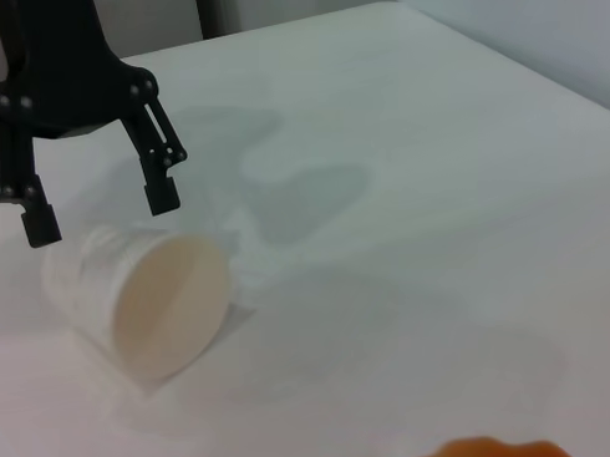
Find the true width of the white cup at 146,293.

9.3 centimeters

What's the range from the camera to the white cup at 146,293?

36.9 centimeters

